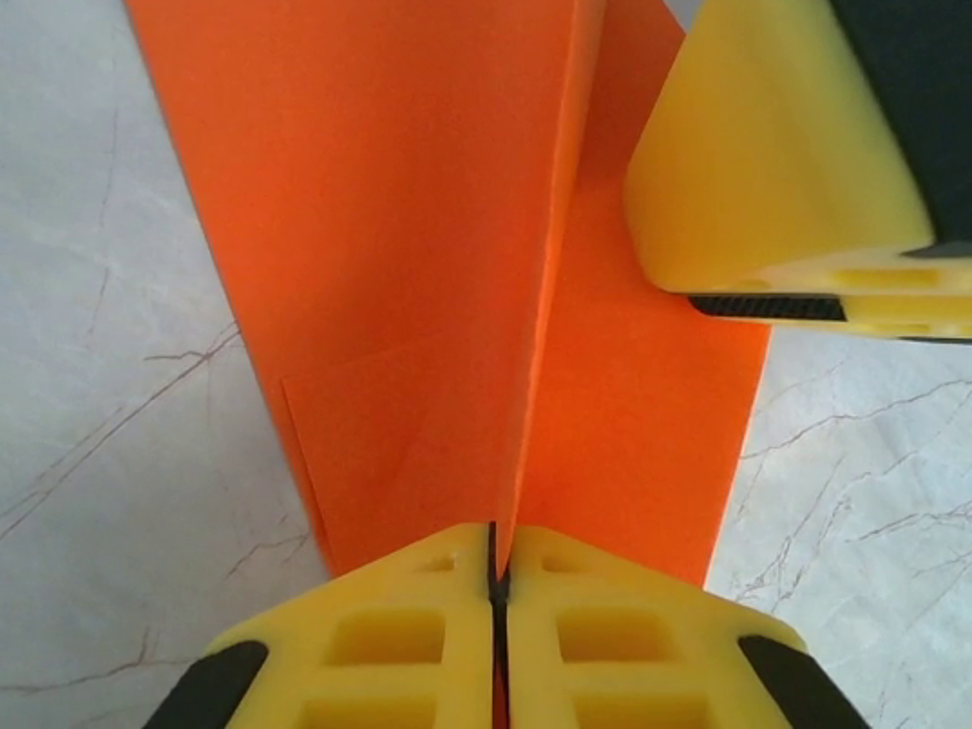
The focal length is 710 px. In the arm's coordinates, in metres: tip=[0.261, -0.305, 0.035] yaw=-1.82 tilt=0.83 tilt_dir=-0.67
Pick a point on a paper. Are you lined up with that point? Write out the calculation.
Paper: at (393, 221)
Spot straight below the gripper: (450, 557)
Gap right in the picture ≈ -0.012 m
Gap up in the picture ≈ 0.052 m
Picture right, in the arm's axes = (cos(yaw), sin(yaw)) = (cos(-1.82), sin(-1.82)) = (-0.247, -0.969)
Picture up, in the arm's axes = (-sin(yaw), cos(yaw)) = (0.969, -0.247)
Move = gap right × picture right + gap up × picture up = -0.012 × (-0.247, -0.969) + 0.052 × (0.969, -0.247) = (0.053, -0.001) m
Goal = tip + move = (0.261, -0.305) + (0.053, -0.001) = (0.314, -0.306) m
Distance to move = √(0.053² + (-0.001)²) = 0.053 m
Lined up (within 0.02 m)? 0.053 ≥ 0.02, so no
